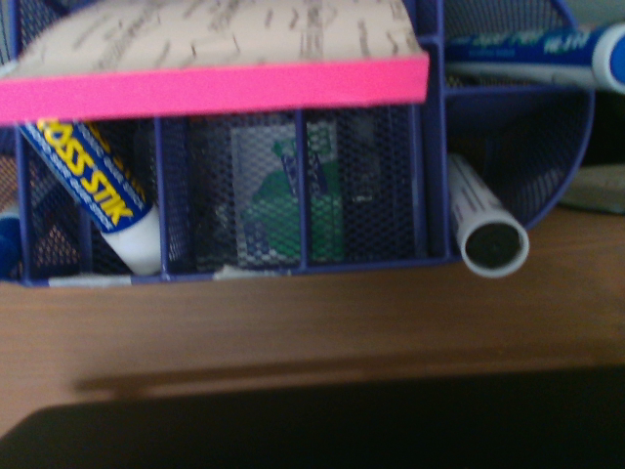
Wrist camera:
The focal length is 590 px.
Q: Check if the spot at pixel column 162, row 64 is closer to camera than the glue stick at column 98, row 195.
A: yes
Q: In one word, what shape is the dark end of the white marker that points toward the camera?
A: Round
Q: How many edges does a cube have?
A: A cube has twelve edges.
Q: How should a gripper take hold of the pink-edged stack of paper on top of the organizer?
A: Grip opposite edges gently, keeping it level.
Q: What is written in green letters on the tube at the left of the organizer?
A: The large letters on that tube are yellow, not green.
